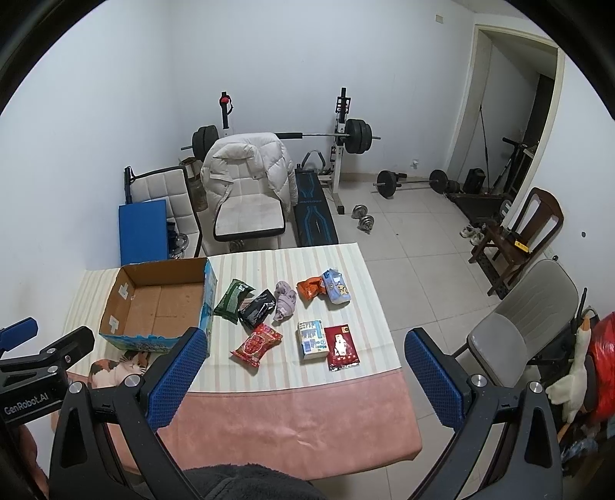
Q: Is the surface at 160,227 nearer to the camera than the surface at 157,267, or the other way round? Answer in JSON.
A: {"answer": "surface at 157,267"}
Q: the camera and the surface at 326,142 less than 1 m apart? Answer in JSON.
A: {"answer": false}
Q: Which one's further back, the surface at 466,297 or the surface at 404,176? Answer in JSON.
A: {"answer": "surface at 404,176"}
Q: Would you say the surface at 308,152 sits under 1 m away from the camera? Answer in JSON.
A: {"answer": false}
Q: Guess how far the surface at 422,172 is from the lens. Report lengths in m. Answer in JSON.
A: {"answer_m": 2.39}
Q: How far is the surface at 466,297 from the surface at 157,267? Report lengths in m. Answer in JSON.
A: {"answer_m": 1.85}
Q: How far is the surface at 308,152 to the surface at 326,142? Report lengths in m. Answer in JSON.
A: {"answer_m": 0.20}
